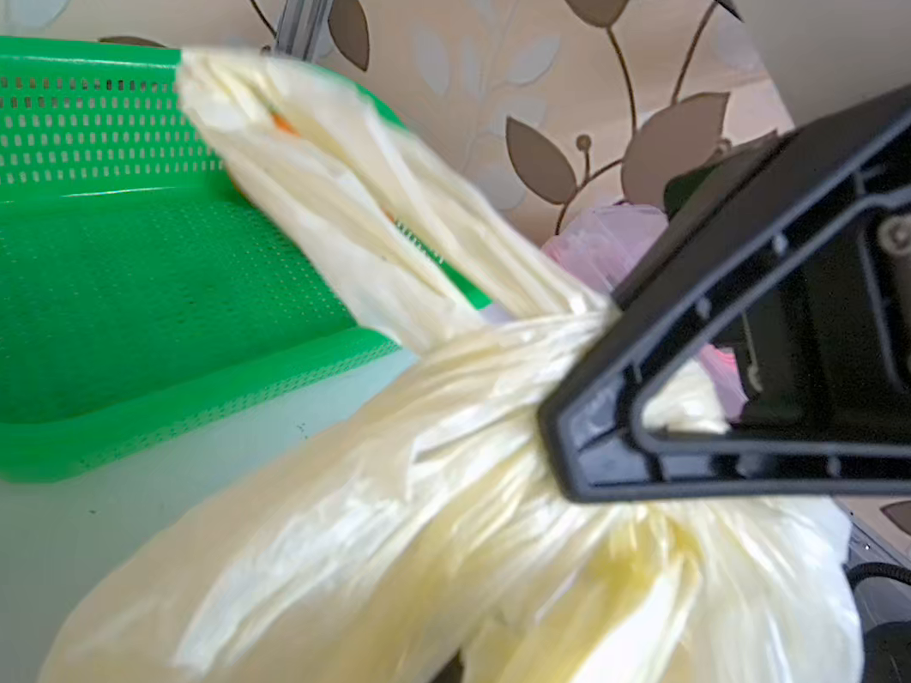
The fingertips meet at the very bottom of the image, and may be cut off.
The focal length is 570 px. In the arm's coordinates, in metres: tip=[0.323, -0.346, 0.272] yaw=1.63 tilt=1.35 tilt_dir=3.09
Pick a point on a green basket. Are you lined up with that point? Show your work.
Green basket: pixel (63, 300)
Going straight down, the gripper lands: below the image
Offset right in the image ≈ -0.183 m
Offset up in the image ≈ 0.249 m
Image right, in the arm's axes = (cos(yaw), sin(yaw)) = (cos(1.63), sin(1.63)) = (-0.059, 0.998)
Image up, in the arm's axes = (-sin(yaw), cos(yaw)) = (-0.998, -0.059)
Move = offset right * image right + offset up * image up = -0.183 * (-0.059, 0.998) + 0.249 * (-0.998, -0.059) = (-0.238, -0.197) m
Goal = tip + move = (0.323, -0.346) + (-0.238, -0.197) = (0.085, -0.543) m
Distance to move = sqrt((-0.238)^2 + (-0.197)^2) = 0.309 m
Lined up (within 0.02 m)? 0.309 >= 0.02, so no
